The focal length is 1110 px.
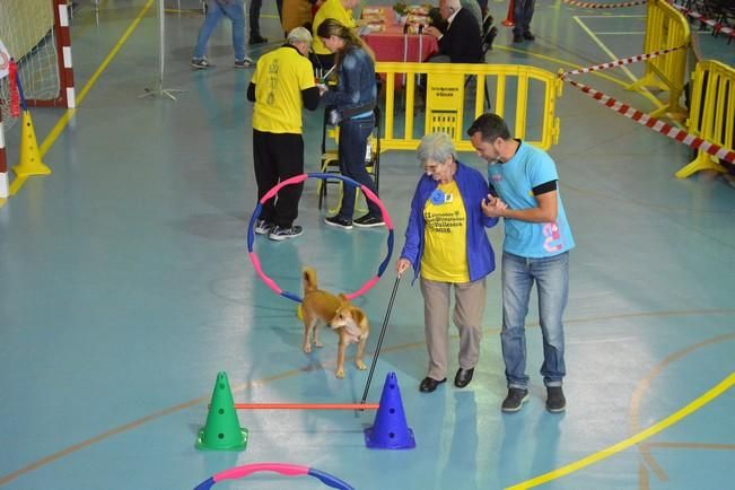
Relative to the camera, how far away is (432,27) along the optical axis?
1622 centimetres

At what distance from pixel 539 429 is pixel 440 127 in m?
7.23

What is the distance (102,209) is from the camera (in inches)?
463

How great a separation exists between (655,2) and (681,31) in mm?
2294

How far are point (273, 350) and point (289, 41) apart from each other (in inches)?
127

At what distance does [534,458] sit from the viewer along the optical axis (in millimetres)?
7215

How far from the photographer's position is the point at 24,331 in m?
8.86

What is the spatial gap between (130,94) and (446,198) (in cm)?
1016

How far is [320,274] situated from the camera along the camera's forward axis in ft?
33.3

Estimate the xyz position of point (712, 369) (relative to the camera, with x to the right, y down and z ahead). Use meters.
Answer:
(2.63, 0.95, 8.42)

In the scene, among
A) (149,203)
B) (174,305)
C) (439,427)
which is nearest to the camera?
(439,427)

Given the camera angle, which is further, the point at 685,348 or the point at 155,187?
the point at 155,187

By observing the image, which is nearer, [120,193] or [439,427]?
[439,427]

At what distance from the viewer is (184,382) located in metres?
8.10

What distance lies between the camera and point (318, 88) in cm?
1079

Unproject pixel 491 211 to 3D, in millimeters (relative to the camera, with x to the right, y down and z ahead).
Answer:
(825, -221, 7348)

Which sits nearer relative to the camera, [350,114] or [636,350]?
[636,350]

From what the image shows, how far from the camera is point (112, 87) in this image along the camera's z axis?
56.0ft

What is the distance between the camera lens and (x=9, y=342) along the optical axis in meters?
8.65

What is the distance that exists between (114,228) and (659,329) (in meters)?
5.46

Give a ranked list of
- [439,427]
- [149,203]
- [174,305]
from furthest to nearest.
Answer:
[149,203], [174,305], [439,427]

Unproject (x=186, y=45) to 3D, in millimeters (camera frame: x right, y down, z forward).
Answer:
(-3338, -3682, 20438)

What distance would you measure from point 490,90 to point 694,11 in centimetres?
791
